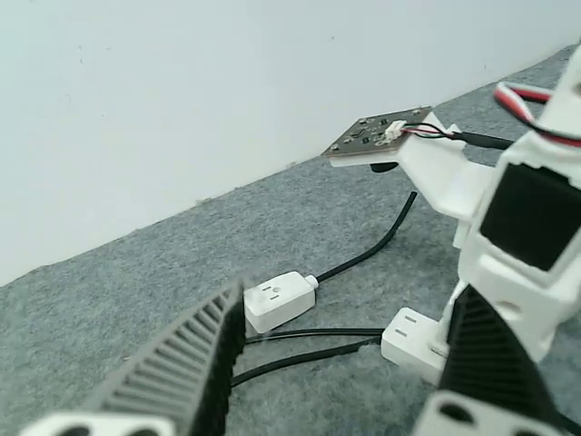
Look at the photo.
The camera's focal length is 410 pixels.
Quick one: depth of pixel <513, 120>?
18.0 in

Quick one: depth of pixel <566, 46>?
24.5 in

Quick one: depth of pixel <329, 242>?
14.3 in

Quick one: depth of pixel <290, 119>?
19.2 in

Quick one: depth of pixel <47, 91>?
15.0 in

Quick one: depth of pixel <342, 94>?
19.8 in

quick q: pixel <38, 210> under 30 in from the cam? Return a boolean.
true

